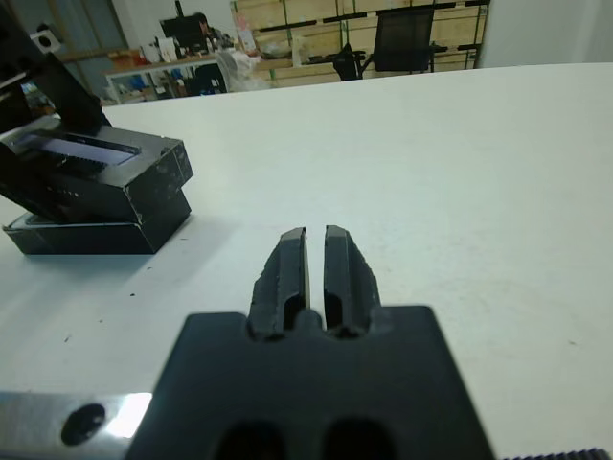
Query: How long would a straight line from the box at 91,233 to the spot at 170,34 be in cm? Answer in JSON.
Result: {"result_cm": 459.0}
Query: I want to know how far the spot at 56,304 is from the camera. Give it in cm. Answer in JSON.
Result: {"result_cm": 14.6}
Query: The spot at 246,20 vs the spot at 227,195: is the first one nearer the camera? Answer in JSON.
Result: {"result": false}
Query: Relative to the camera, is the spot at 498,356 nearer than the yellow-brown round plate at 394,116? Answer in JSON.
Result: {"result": null}
